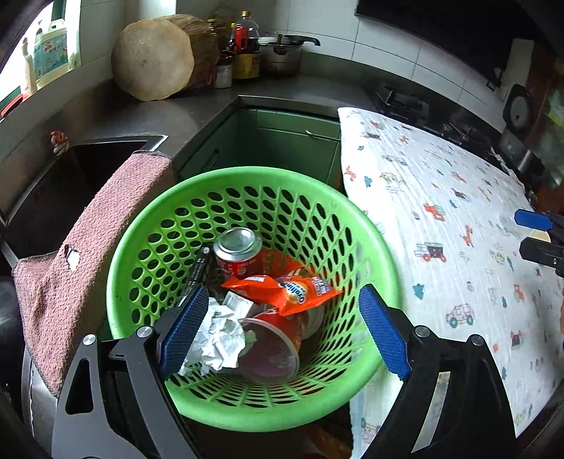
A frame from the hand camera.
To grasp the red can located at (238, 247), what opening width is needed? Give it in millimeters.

Around 57 millimeters

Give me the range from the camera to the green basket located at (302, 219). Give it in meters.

Around 0.284 meters

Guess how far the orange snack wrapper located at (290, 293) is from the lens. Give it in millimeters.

Around 243 millimeters

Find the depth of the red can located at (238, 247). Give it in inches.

Around 10.5 inches

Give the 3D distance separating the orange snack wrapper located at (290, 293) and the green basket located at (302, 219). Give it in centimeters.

Around 9.8 centimeters

